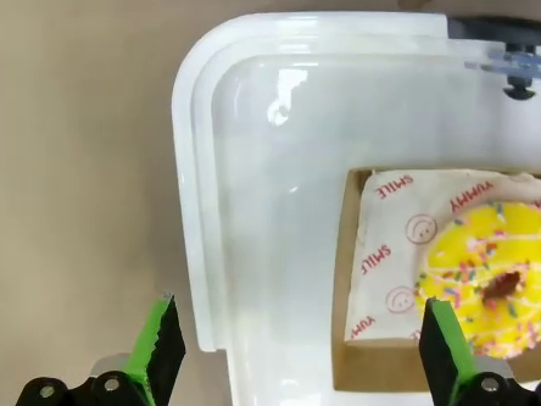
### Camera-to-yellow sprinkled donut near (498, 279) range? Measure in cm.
roughly 20.7 cm

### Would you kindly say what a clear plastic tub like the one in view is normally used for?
Storing or carrying things

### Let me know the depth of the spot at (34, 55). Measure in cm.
roughly 22.7 cm

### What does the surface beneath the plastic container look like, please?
A plain tan or beige surface

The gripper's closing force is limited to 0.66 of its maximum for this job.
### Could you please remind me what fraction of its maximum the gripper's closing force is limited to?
0.66 of its maximum

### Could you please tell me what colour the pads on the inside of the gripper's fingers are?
The pads are bright green.

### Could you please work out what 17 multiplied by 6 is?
It is 102

